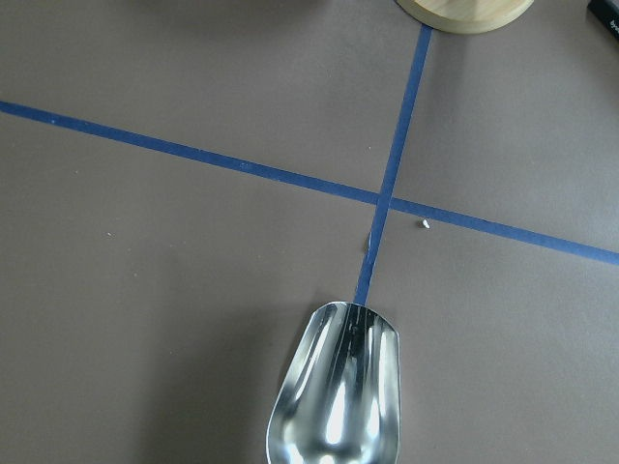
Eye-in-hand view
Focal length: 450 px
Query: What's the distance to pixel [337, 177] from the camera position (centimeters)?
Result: 38 cm
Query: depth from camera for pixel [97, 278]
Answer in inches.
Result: 14 in
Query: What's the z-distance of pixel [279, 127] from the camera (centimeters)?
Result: 38 cm
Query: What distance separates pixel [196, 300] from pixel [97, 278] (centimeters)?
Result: 8 cm
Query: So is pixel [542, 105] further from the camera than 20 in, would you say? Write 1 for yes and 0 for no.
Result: 0
